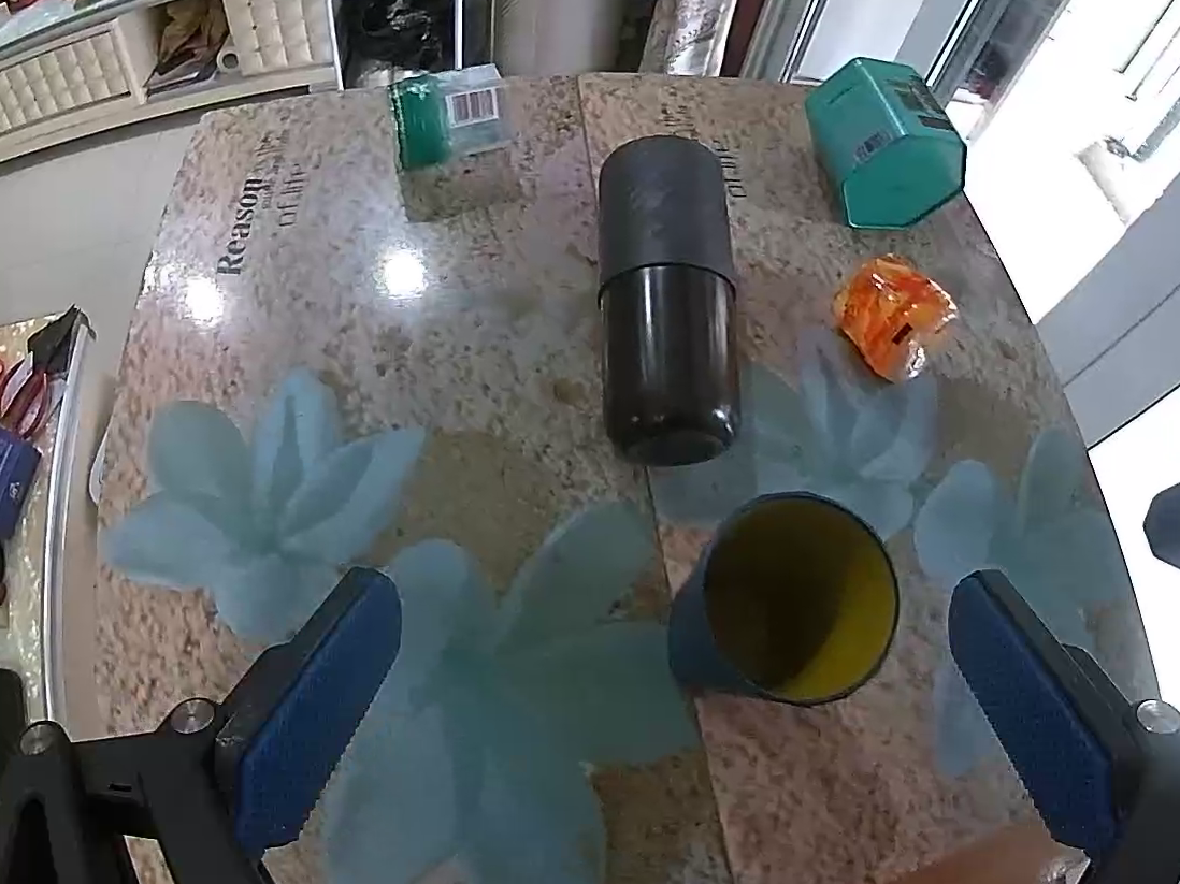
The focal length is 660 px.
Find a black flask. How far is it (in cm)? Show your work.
Location: (663, 295)
Edge pixels: (599, 303), (736, 298)
Span in the image = √((736 - 599)² + (303 - 298)²) = 137 px
True span ≈ 7.1 cm
Depth = focal length × true span / span in the image = 660 × 7.1 / 137 = 34.2 cm
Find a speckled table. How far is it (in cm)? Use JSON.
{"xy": [506, 360], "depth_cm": 36.5}
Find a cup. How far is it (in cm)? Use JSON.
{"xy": [786, 602], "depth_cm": 29.7}
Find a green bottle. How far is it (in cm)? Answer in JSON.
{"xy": [445, 121], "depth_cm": 37.9}
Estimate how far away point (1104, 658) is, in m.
0.350
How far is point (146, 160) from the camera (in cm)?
124.9
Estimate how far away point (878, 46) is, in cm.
155.1
